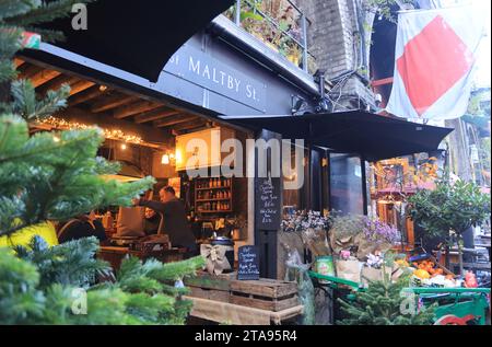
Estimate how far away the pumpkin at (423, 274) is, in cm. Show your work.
Edges: (413, 271), (430, 276)
Physical size ≈ 19.7 cm
Apparent size = sqrt((430 - 413)^2 + (276 - 271)^2) = 18 px
Focal length ≈ 360 px
Depth = focal length * physical size / apparent size = 360 * 19.7 / 18 = 394.0 cm
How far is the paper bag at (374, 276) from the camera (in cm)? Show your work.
Edges: (360, 275), (391, 275)
Physical size ≈ 28.4 cm
Apparent size = 391 - 360 = 31 px
Depth = focal length * physical size / apparent size = 360 * 28.4 / 31 = 329.8 cm
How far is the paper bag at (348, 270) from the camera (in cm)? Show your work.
Edges: (335, 267), (361, 267)
Physical size ≈ 26.1 cm
Apparent size = 361 - 335 = 26 px
Depth = focal length * physical size / apparent size = 360 * 26.1 / 26 = 361.4 cm
